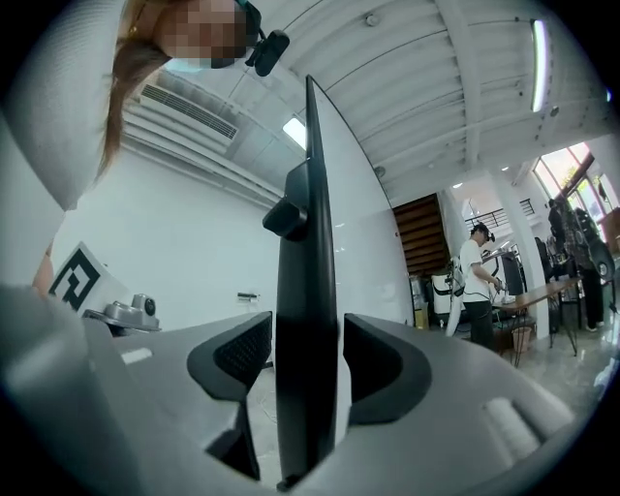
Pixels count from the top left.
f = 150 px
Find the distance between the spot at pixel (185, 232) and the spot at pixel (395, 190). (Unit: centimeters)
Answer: 299
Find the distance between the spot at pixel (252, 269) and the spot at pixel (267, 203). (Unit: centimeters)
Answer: 103
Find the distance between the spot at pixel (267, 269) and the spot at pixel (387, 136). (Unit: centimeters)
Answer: 231
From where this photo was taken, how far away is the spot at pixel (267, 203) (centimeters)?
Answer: 218
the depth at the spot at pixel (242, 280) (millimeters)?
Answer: 1678
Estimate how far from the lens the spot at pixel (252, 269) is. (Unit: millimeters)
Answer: 1810
